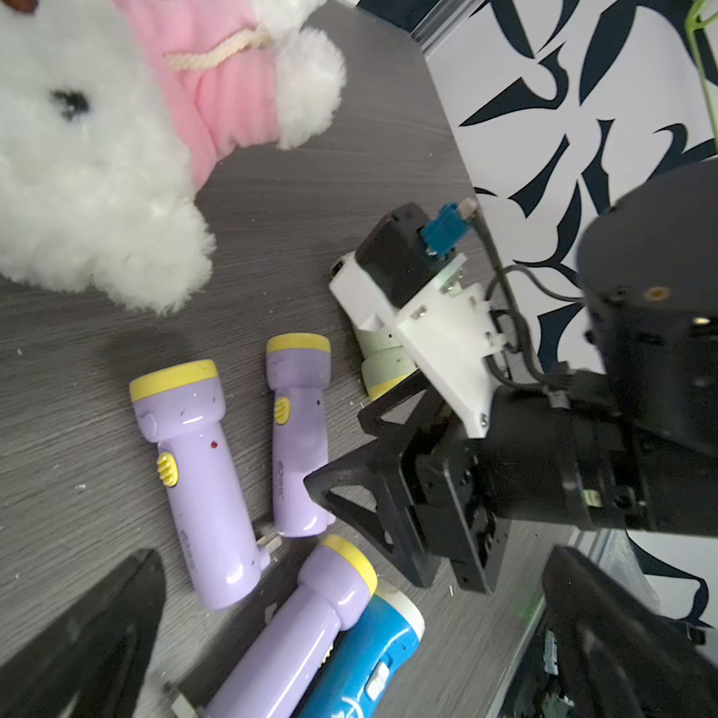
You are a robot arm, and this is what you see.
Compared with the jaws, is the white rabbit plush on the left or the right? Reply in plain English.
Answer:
My answer: left.
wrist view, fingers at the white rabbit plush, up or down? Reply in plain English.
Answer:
Needs to go up.
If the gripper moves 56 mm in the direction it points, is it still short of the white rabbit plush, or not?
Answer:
Yes.
